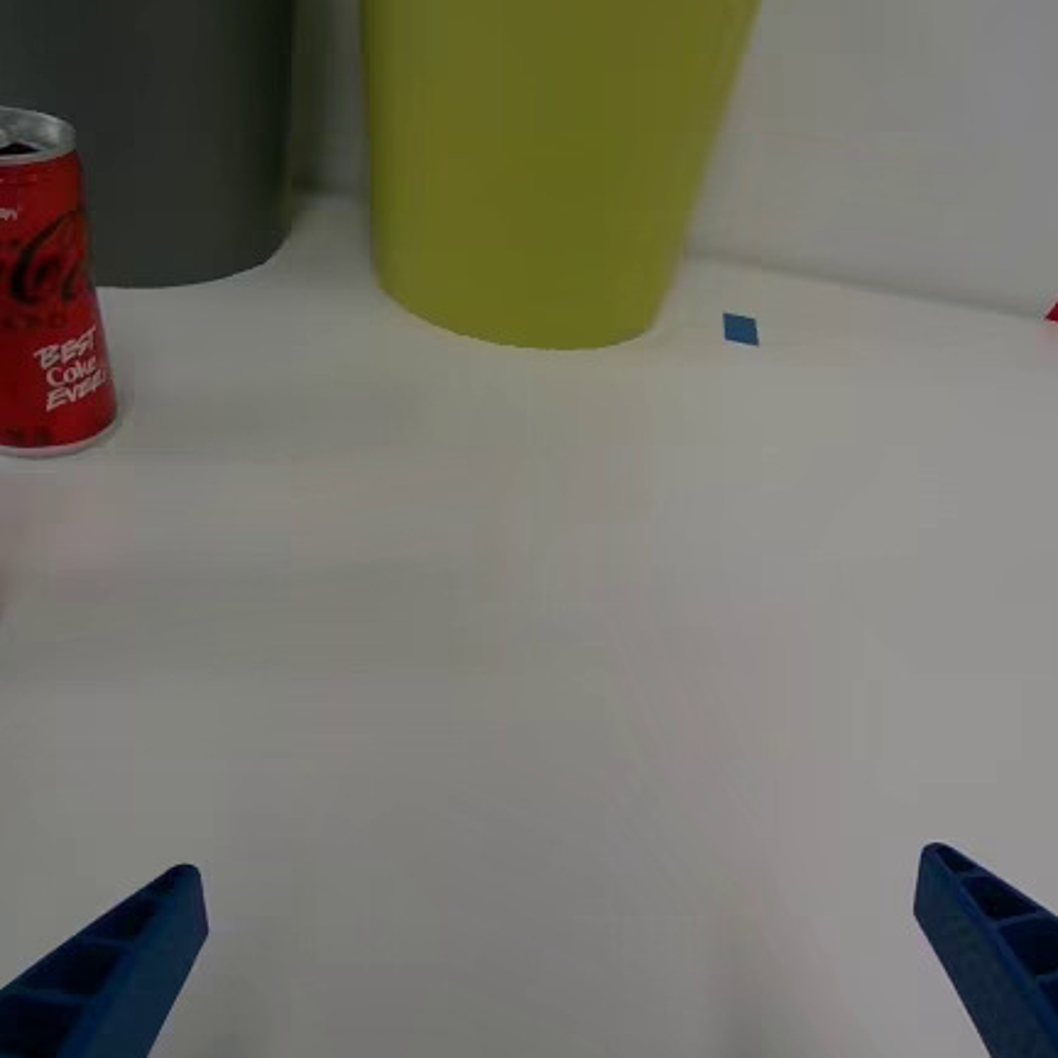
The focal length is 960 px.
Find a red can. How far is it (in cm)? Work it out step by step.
Position in the image: (37, 282)
Edges: (47, 116), (47, 449)
Span in the image = 449 - 116 = 333 px
Actual span ≈ 10.9 cm
Depth = focal length × actual span / span in the image = 960 × 10.9 / 333 = 31.4 cm
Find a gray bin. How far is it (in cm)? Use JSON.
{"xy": [135, 40], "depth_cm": 38.3}
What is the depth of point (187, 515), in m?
0.334
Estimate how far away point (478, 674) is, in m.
0.298
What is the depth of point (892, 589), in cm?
36.8
